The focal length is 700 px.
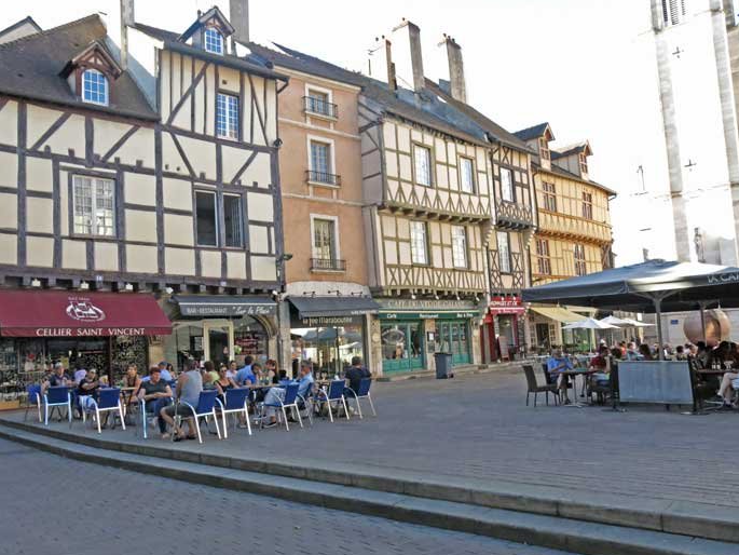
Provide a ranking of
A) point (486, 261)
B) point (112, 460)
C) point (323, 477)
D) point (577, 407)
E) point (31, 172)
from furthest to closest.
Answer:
point (486, 261) → point (31, 172) → point (577, 407) → point (112, 460) → point (323, 477)

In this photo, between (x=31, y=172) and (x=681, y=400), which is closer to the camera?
(x=681, y=400)

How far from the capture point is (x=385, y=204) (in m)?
23.0

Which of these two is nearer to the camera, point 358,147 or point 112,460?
point 112,460

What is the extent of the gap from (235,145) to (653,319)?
22.0 m

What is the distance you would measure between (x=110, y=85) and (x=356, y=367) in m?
10.5

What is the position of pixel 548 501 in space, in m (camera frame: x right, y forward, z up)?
(1.29, 5.01, -1.61)

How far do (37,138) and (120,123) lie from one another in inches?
82.7

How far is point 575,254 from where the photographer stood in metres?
34.3

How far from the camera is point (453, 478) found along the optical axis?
233 inches

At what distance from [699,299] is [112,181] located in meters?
13.5

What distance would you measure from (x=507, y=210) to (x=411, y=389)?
12.6 m

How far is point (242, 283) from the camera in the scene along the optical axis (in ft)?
63.1

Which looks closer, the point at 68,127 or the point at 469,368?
the point at 68,127

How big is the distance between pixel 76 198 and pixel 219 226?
385 cm

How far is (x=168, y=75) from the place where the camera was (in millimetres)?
18368

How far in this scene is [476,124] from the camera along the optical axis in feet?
92.3

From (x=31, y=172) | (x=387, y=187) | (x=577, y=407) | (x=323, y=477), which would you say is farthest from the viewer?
(x=387, y=187)

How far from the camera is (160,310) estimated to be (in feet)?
56.2

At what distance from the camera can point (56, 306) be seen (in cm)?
1553

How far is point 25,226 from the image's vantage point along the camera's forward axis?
15.5m

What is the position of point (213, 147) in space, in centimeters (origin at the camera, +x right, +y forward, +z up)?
(-428, 1913, 356)

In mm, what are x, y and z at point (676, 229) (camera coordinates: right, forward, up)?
(12107, 27547, 1890)
